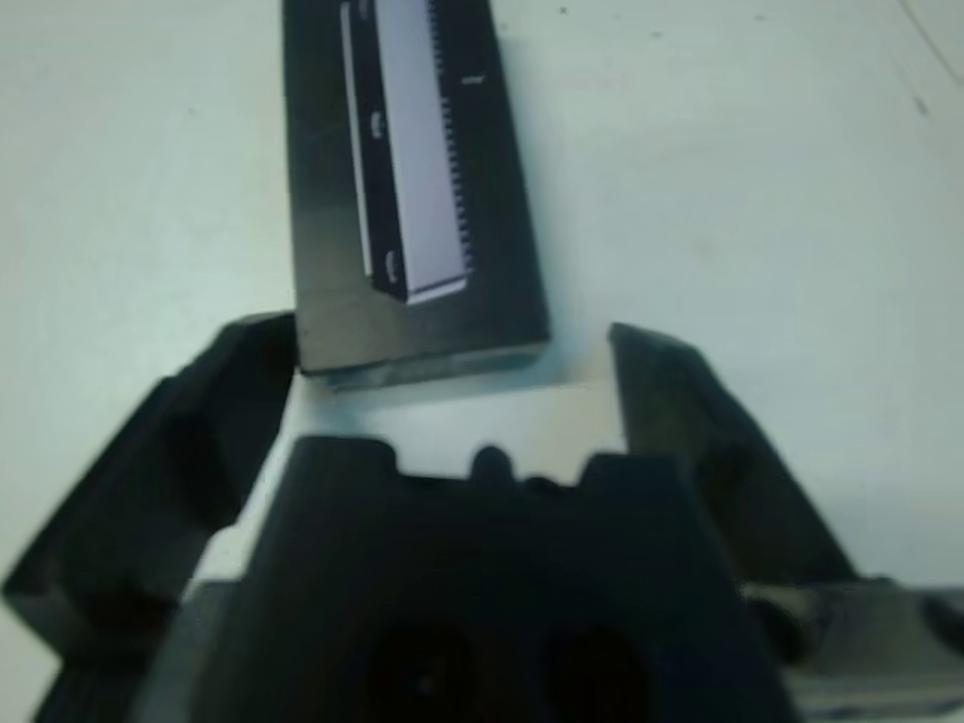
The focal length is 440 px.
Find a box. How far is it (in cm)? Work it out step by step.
Position in the image: (419, 285)
Opposite edges: (291, 195), (523, 182)
Size in pixels = sqrt((523 - 291)**2 + (195 - 182)**2) = 232 px
Physical size ~ 6.2 cm
Depth = focal length * physical size / size in pixels = 440 * 6.2 / 232 = 11.8 cm
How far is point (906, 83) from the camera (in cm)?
13.2
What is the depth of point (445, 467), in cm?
12.0
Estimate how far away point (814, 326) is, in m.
0.12
